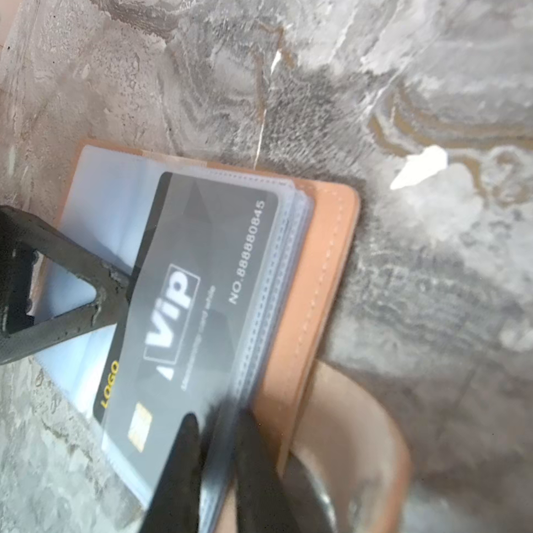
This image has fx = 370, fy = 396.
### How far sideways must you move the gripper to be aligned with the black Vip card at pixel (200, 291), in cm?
0.4 centimetres left

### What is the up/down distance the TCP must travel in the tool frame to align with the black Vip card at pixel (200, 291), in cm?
2.1 centimetres up

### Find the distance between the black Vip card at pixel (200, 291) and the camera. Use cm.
~11.0 centimetres

